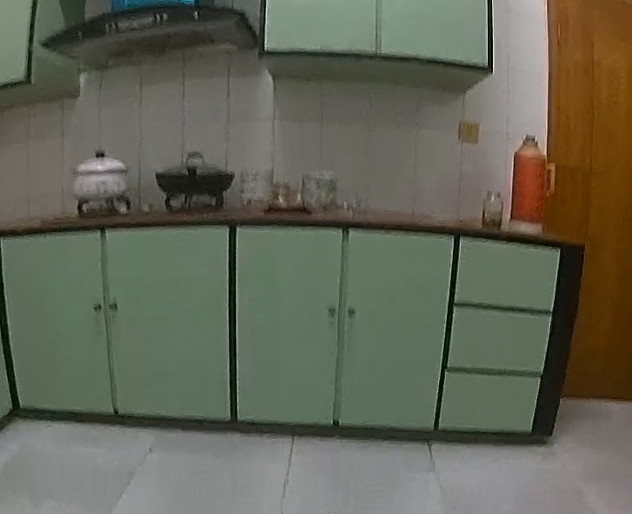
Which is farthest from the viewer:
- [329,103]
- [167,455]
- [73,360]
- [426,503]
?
[329,103]

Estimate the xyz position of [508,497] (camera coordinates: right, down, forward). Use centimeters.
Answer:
(62.0, 72.7, 147.3)

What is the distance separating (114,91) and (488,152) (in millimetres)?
1657

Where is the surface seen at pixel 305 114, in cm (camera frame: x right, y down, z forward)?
(-4.2, -61.6, 223.4)

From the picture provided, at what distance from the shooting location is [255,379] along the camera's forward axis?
1.832 meters

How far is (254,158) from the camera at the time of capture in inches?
89.07

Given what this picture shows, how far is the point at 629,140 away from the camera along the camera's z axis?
216.7 centimetres

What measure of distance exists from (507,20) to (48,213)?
2.257 m

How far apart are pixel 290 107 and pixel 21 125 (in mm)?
1296

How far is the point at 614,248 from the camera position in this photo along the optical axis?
7.356 feet

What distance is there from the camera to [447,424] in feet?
5.967

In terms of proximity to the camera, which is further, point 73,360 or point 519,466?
point 73,360

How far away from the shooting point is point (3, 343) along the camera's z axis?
72.20 inches

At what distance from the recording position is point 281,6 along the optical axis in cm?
174.1

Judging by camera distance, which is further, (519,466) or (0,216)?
(0,216)

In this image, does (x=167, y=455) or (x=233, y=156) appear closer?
(x=167, y=455)

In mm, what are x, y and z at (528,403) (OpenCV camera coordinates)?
(785, 501, 1789)

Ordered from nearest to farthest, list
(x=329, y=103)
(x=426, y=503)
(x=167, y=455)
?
(x=426, y=503), (x=167, y=455), (x=329, y=103)

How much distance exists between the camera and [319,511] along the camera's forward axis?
1.388 m

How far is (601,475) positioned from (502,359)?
1.873ft

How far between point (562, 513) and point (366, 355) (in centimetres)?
84.4

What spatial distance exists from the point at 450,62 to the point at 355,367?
1128 mm

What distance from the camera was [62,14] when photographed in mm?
1987
